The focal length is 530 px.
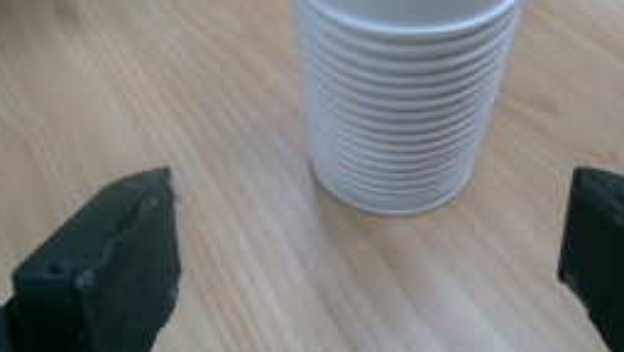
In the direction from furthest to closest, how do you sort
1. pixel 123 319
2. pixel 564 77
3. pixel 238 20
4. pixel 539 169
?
pixel 238 20, pixel 564 77, pixel 539 169, pixel 123 319

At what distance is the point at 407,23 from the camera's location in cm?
13.8

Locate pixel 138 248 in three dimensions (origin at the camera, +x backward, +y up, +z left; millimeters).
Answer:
(-79, -11, 26)

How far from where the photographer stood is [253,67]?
0.891 feet

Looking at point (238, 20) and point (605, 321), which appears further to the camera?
point (238, 20)

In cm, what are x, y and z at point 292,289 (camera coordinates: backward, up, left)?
(-20.1, -4.3, 0.7)

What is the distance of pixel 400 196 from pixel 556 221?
6.5 cm

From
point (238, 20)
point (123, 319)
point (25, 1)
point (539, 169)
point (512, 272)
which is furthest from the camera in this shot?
point (25, 1)

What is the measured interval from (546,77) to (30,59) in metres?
0.27

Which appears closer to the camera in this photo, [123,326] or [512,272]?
[123,326]

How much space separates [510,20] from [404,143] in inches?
1.98

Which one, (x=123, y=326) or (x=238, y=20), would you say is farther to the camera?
(x=238, y=20)

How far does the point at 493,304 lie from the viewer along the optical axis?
0.19m

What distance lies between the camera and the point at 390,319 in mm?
193

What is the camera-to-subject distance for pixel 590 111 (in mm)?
241

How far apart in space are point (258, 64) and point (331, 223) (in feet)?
0.33

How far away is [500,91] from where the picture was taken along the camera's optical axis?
0.826ft

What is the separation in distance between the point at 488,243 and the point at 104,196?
0.16 meters

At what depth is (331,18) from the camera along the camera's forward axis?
0.14 meters

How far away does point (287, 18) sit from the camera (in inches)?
11.49

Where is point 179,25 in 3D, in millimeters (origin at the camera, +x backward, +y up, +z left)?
(-293, 83, 72)

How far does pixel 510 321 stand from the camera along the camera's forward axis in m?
0.19
